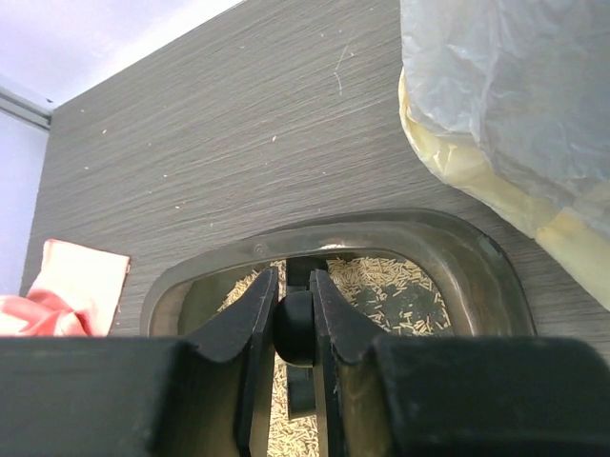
How far is the spot at column 345, row 246 away from the spot at column 155, row 198, in meters? Answer in JSON.
=> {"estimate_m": 0.338}
Tell me the distance from the viewpoint to the spot at column 576, row 47. In meters, please. Answer in JSON.
=> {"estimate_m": 0.071}
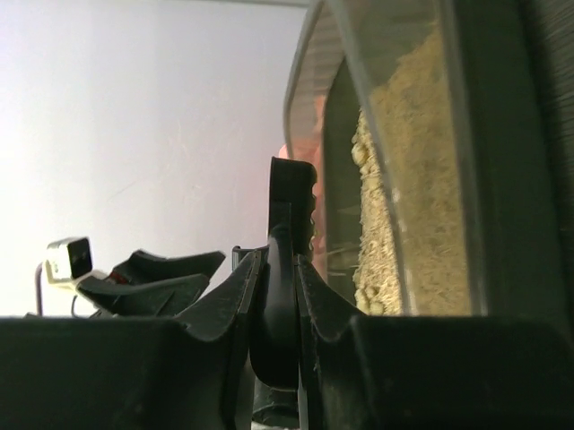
How far is the spot at column 20, row 206 away from the spot at column 516, row 330, in meters? Answer in JSON.
=> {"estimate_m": 0.916}
Tell me the distance from the viewpoint to the spot at column 453, row 101. In meters, please. Answer in JSON.
=> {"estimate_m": 0.162}
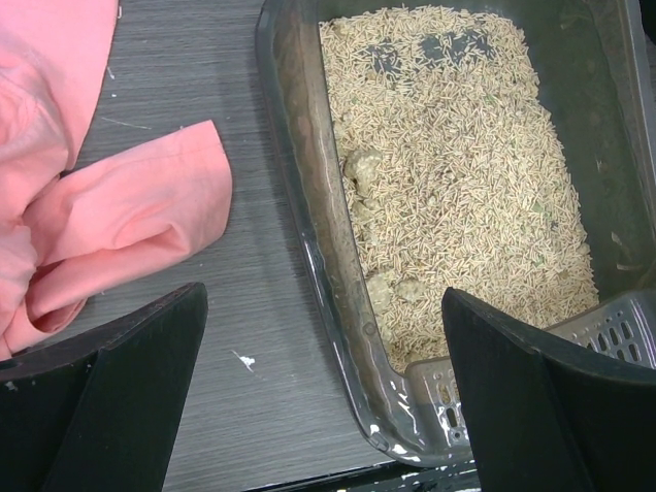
How far is the spot at column 416, row 256 away from the spot at column 500, row 227, in meters? Answer in JSON.
=> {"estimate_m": 0.079}
Tell me the distance from the viewpoint to the spot at column 139, row 404. In meters, please. Answer in JSON.
=> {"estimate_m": 0.097}
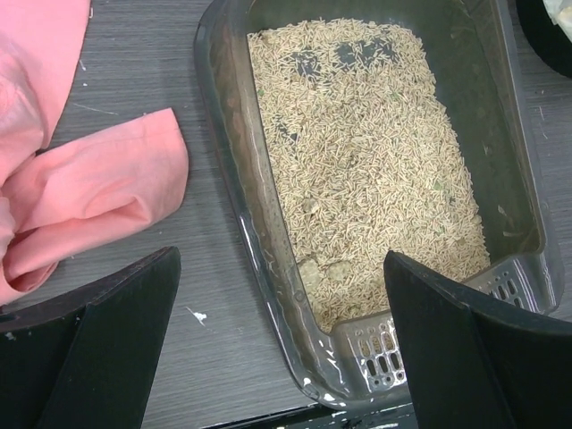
How far is the spot at column 406, row 155 away from the spot at column 14, row 27, in meters? Answer in JSON.
=> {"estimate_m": 0.363}
Tell me the distance from the viewpoint to the spot at column 495, row 315. In meters, please. Answer in JSON.
=> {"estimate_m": 0.080}
